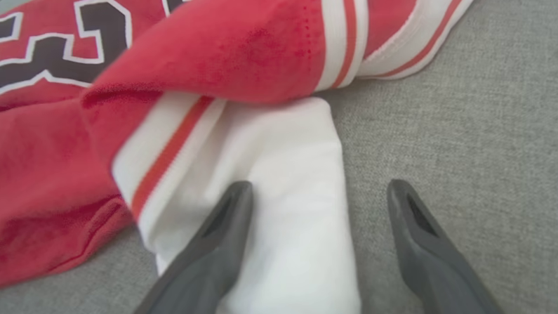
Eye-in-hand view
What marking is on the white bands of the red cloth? A red stripe
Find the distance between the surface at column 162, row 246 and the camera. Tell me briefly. Close to 90 millimetres.
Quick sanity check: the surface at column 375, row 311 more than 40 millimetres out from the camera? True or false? True
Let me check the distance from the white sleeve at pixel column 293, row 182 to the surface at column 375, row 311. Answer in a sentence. It's about 41 millimetres.
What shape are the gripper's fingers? They are long and narrow, with rounded tips.
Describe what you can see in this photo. A red and white garment with striped trim and dark lettering or numbering lies loosely folded on a plain grey surface. Two dark gripper fingers reach in from the bottom edge, one of them over the white fabric.
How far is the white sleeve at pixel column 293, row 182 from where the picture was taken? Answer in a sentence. The depth is 101 millimetres.
